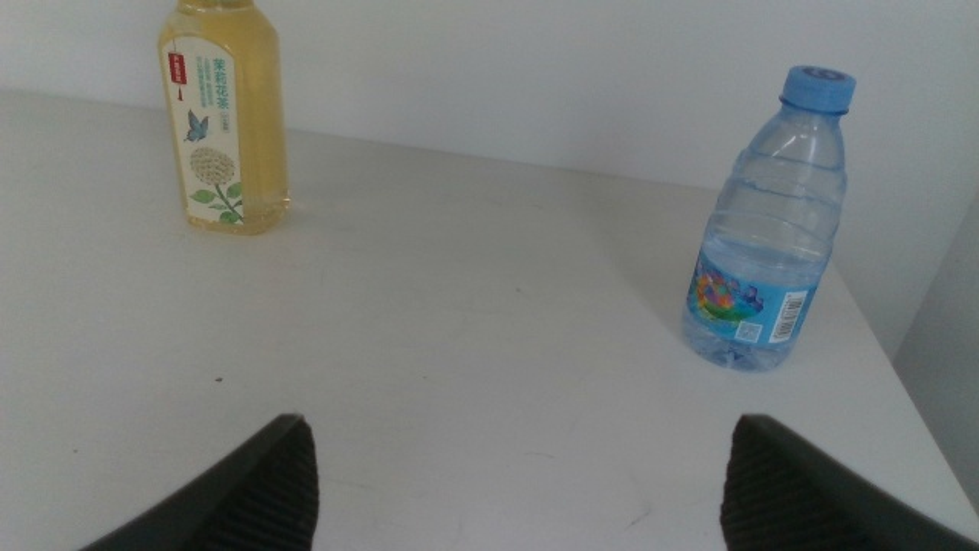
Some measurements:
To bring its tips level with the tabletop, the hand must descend 15.6 cm.
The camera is 24.4 cm above the tabletop.
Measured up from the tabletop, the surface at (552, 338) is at 0.0 cm.
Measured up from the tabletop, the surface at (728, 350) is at 1.8 cm.
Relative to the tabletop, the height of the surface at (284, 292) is 0.0 cm.
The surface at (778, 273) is 7.2 cm above the tabletop.
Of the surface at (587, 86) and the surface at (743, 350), the surface at (587, 86) is higher.
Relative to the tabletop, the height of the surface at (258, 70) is 11.5 cm.
